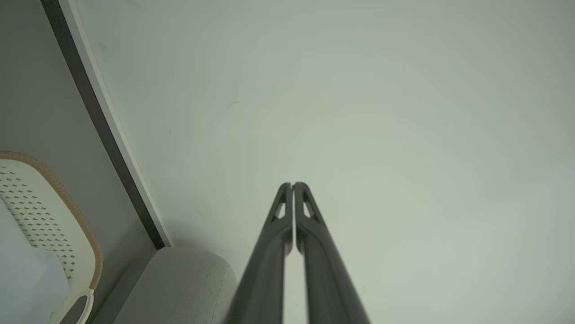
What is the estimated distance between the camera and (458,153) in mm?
594

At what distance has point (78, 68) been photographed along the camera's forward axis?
48.5 cm

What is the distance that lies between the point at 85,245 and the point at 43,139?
0.811 ft

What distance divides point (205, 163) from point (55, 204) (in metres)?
0.330

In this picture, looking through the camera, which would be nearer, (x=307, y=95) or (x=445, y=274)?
(x=307, y=95)

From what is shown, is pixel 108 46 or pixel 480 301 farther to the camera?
pixel 480 301

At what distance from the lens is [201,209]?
733 mm

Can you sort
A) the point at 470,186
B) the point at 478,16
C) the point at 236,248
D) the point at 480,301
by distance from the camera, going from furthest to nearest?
the point at 480,301 > the point at 236,248 > the point at 470,186 > the point at 478,16

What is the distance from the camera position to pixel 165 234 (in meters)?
0.794

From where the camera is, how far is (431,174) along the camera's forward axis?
2.082ft

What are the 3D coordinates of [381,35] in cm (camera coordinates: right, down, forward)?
(19.7, -28.5, 45.5)

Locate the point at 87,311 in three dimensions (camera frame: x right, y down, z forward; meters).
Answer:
(-0.358, 0.251, 0.367)

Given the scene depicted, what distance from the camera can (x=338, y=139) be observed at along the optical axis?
0.587 m

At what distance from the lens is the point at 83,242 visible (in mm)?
397

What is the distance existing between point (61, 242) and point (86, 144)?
0.863 feet

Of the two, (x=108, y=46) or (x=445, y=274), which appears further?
(x=445, y=274)

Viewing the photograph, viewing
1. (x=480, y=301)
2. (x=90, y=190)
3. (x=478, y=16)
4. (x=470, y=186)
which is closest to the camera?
(x=478, y=16)

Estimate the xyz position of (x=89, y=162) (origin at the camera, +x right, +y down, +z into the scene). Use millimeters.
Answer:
(-514, -20, 548)

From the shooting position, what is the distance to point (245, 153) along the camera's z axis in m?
0.613

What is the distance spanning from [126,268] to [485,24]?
113.1 cm

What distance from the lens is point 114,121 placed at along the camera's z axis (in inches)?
21.84

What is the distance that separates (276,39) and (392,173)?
1.550 feet

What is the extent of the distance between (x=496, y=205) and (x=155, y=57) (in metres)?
1.053
